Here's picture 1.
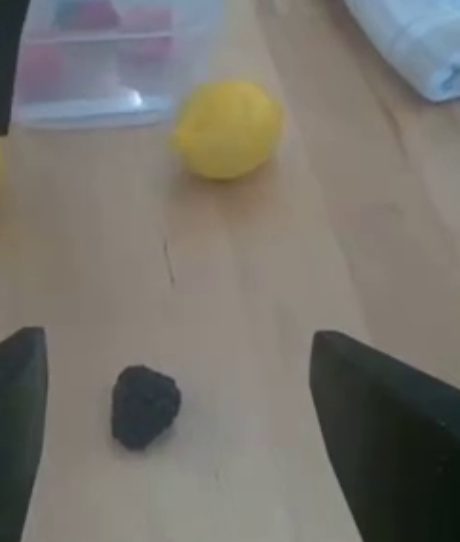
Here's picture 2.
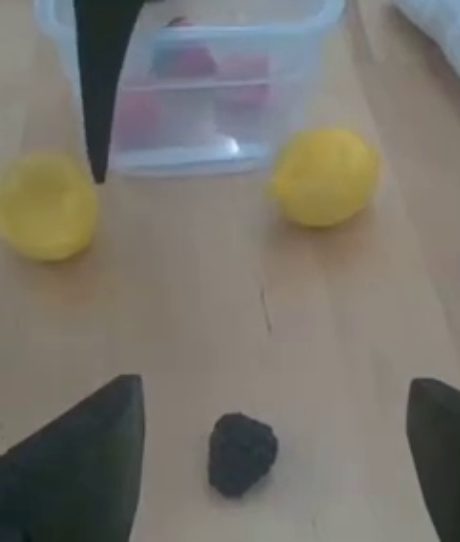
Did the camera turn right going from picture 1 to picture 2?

no

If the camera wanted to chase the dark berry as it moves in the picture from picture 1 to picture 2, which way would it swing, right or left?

right

